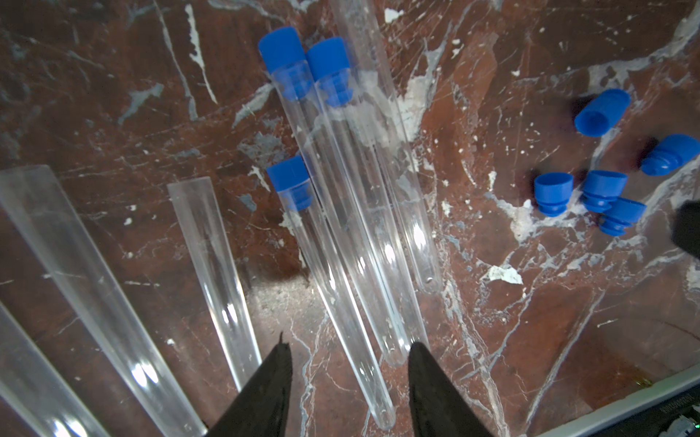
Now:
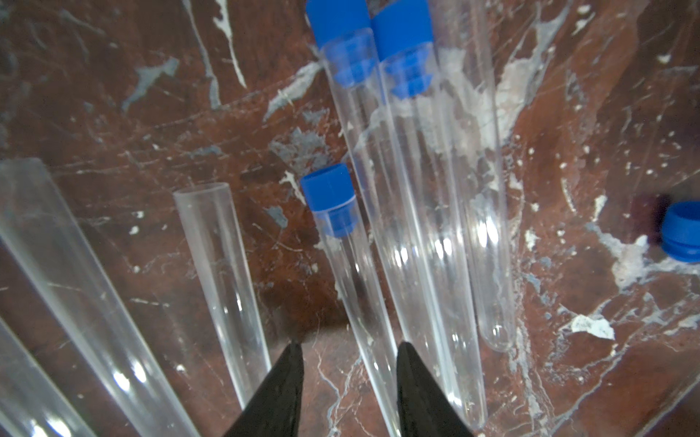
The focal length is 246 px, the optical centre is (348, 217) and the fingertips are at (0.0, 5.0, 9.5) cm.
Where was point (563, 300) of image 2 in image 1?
[479, 255]
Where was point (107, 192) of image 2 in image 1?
[105, 190]
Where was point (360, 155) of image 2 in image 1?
[308, 150]
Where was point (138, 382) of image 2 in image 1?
[134, 358]
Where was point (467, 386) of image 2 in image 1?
[414, 334]
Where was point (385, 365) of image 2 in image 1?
[347, 322]
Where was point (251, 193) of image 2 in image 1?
[225, 185]
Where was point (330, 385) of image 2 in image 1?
[302, 345]
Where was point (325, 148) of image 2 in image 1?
[281, 146]
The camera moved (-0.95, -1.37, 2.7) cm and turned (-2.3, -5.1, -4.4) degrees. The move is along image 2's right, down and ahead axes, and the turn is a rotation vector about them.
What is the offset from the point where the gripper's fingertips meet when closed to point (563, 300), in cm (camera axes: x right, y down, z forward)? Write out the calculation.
Match in image 1: (479, 255)
Lens distortion: small
With the camera's turn undone = (479, 255) rotated by (2.3, 5.1, 4.4) degrees = (504, 258)
Disparity in x = 504 − 563 = -59 px
Pixels from centre = 504 − 348 = 156 px
Depth = (focal length × move right − pixels from centre × move ahead) ÷ disparity = (246 × (-0.95) − 156 × 2.7) ÷ (-59) = (-233.7 − 421.2) ÷ (-59) = -654.9 ÷ (-59) = 11.1 cm
Right of the camera = (x − centre x) × depth ÷ focal length = (563 − 348) × 11.1 ÷ 246 = 9.7 cm
Down from the camera = (y − centre y) × depth ÷ focal length = (300 − 217) × 11.1 ÷ 246 = 3.7 cm
From the fingertips = (right, down, depth) − fingertips = (9.7, 3.7, 11.1) − (0.0, 5.0, 9.5) = (9.7, -1.3, 1.6) cm
Between the fingers? no
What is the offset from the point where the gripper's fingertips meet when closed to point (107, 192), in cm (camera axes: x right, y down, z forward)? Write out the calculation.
Match in image 1: (105, 190)
Lens distortion: small
With the camera's turn undone = (105, 190) rotated by (2.3, 5.1, 4.4) degrees = (146, 166)
Disparity in x = 146 − 107 = 39 px
Pixels from centre = 146 − 348 = -202 px
Depth = (focal length × move right − pixels from centre × move ahead) ÷ disparity = (246 × (-0.95) − (-202) × 2.7) ÷ 39 = (-233.7 − (-545.4)) ÷ 39 = 311.7 ÷ 39 = 8.0 cm
Right of the camera = (x − centre x) × depth ÷ focal length = (107 − 348) × 8.0 ÷ 246 = -7.8 cm
Down from the camera = (y − centre y) × depth ÷ focal length = (192 − 217) × 8.0 ÷ 246 = -0.8 cm
From the fingertips = (right, down, depth) − fingertips = (-7.8, -0.8, 8.0) − (0.0, 5.0, 9.5) = (-7.8, -5.8, -1.5) cm
Between the fingers? no
